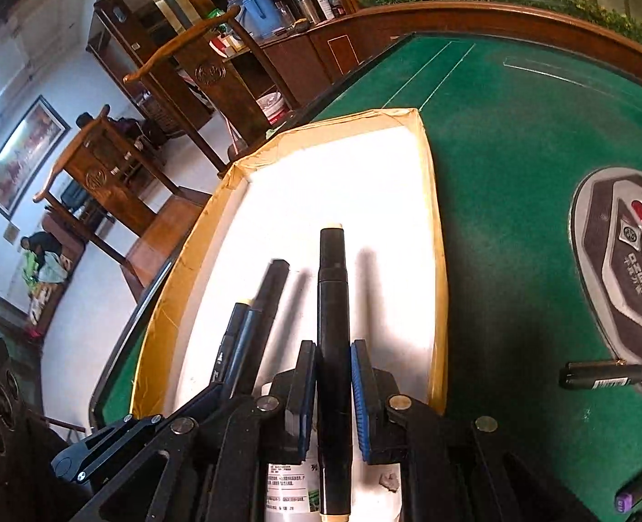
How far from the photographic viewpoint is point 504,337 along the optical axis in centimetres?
12.2

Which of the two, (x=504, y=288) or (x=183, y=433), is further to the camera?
(x=504, y=288)

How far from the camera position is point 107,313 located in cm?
185.7

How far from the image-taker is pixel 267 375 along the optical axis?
16.0 centimetres

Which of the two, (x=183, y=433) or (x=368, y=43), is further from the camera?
(x=368, y=43)

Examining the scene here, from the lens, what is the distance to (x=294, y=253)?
0.660 feet

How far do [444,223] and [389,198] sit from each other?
1.67 inches

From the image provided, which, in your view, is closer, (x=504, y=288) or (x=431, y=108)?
(x=504, y=288)

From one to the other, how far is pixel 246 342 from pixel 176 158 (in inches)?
135.97

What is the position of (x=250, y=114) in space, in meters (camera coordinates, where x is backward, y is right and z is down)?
(-0.867, -0.251, -0.513)

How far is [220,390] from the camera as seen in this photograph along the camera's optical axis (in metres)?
0.140

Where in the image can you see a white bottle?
[289, 493]

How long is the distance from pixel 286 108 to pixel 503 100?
1661 mm

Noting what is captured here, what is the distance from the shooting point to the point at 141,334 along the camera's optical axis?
244 millimetres

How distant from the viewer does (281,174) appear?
250 mm

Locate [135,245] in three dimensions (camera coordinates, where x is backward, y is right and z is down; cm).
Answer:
(-96.5, -75.8, -7.2)

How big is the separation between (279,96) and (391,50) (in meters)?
1.455

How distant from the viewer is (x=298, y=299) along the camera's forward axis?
0.588ft
